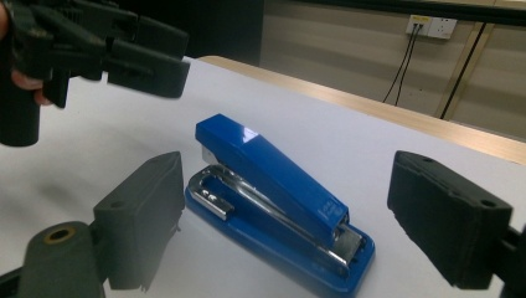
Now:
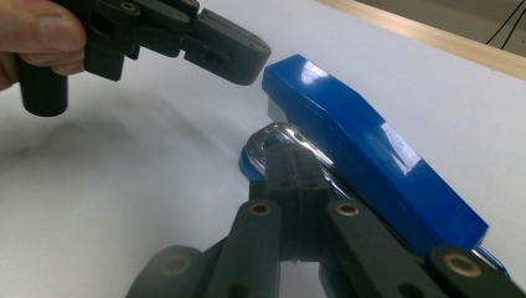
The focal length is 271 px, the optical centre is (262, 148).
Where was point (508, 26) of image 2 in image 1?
[397, 83]
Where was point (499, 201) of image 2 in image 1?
[372, 199]
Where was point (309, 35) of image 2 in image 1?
[235, 100]
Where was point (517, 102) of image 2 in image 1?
[382, 134]
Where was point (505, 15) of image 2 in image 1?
[392, 76]
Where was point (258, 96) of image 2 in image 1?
[195, 146]
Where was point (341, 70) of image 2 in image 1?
[261, 124]
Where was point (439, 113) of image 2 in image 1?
[332, 147]
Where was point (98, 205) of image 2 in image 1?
hidden
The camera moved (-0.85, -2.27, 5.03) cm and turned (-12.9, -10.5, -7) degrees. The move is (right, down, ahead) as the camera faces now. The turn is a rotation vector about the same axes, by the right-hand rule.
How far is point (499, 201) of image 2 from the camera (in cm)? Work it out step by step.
Same point in image 1: (372, 199)
Lens distortion: small
Without the rotation = (372, 199) rotated by (12.9, 10.5, 7) degrees = (428, 156)
Disparity in x = 428 - 499 = -71 px
Pixels from centre = 428 - 262 = 166 px
Depth = (focal length * move right - pixels from centre * move ahead) / disparity = (271 * (-0.85) - 166 * 5.03) / (-71) = (-230.35 - 834.98) / (-71) = -1065.33 / (-71) = 15.0 cm
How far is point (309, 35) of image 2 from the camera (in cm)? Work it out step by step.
Same point in image 1: (235, 100)
Lens distortion: small
Without the rotation = (235, 100) rotated by (12.9, 10.5, 7) degrees = (295, 33)
Disparity in x = 295 - 309 = -14 px
Pixels from centre = 295 - 262 = 33 px
Depth = (focal length * move right - pixels from centre * move ahead) / disparity = (271 * (-0.85) - 33 * 5.03) / (-14) = (-230.35 - 165.99) / (-14) = -396.34 / (-14) = 28.3 cm
